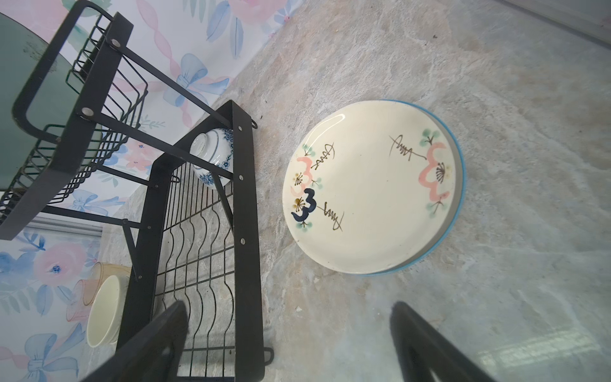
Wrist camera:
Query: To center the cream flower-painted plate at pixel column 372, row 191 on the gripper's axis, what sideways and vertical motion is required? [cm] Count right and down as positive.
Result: 10.2, 2.8
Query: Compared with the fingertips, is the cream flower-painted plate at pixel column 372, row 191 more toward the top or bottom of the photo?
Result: top
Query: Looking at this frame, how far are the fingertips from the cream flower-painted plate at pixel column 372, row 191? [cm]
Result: 19.7
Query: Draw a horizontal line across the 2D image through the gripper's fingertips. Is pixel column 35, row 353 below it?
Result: yes
